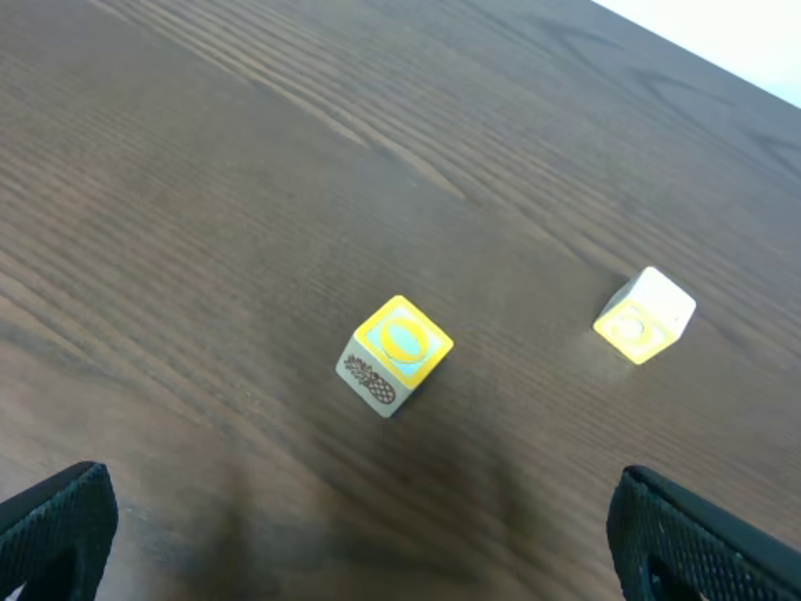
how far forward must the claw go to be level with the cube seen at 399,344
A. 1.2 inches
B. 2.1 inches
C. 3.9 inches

C

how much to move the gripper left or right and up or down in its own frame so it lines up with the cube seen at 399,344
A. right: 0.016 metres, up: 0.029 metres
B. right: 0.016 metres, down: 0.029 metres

B

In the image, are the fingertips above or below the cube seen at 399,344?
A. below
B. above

A

